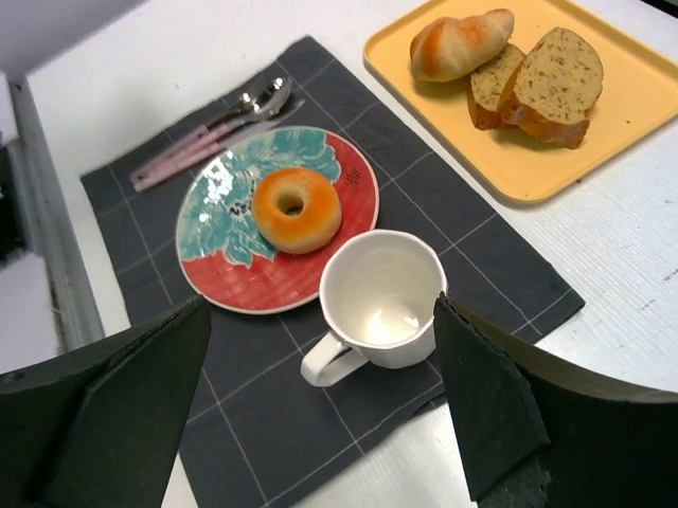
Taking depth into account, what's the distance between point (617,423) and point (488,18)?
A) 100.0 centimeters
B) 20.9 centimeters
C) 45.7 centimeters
C)

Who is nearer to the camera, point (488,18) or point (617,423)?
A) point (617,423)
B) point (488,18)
A)

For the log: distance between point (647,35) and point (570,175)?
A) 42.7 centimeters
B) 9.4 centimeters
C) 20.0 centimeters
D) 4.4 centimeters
C)

